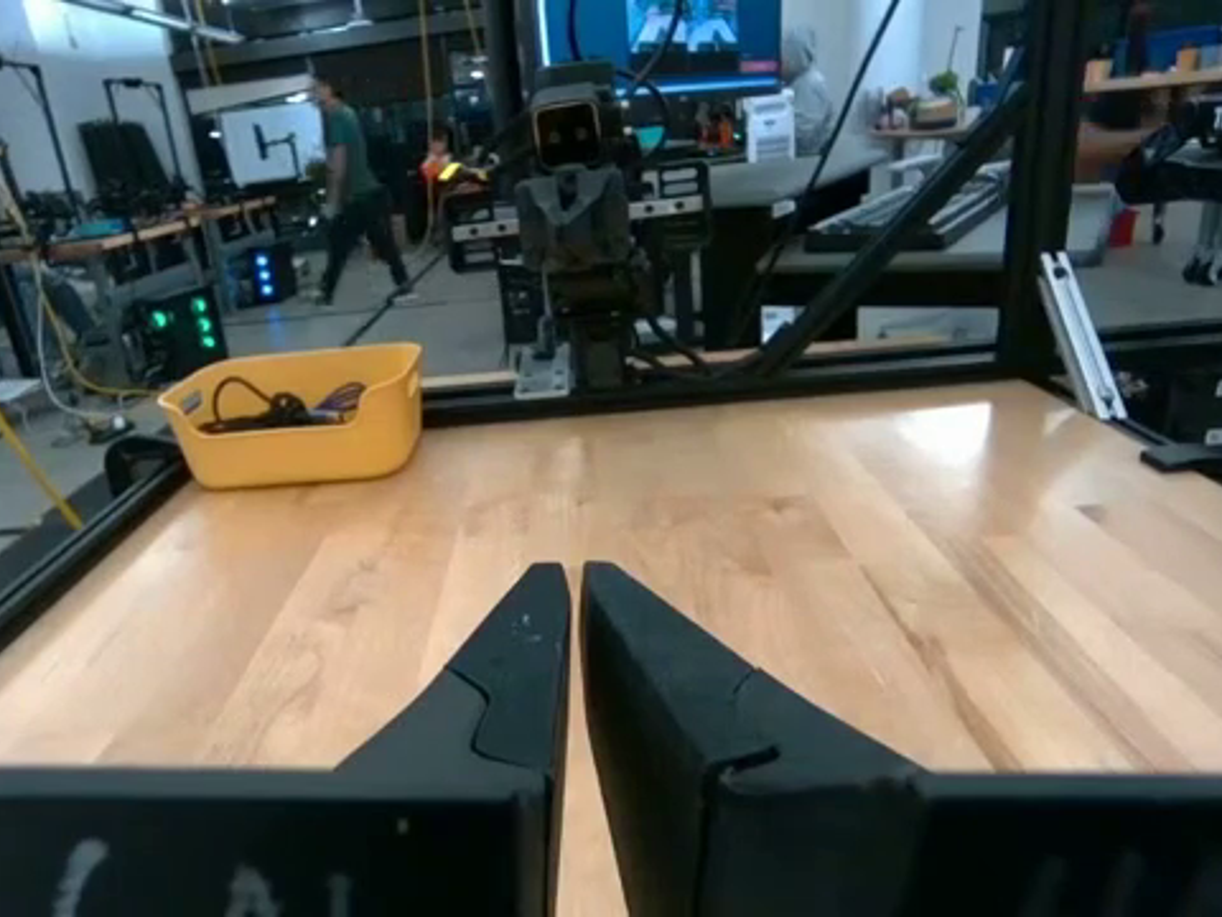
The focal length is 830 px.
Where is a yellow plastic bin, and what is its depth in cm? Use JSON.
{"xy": [355, 449], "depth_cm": 64.4}
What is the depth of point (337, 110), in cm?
530.2
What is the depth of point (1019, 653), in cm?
36.7
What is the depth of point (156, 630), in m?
0.479
